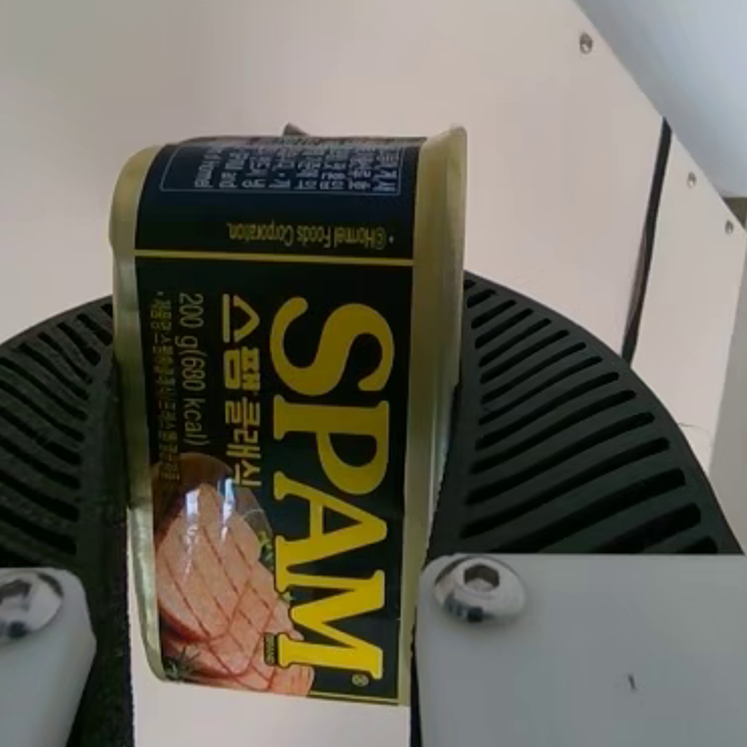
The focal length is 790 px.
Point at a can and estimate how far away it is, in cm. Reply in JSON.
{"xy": [288, 266], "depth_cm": 10.3}
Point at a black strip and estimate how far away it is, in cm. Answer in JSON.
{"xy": [665, 135], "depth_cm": 70.8}
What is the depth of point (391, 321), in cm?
10.3
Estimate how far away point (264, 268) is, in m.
0.104
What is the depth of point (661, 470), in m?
0.086
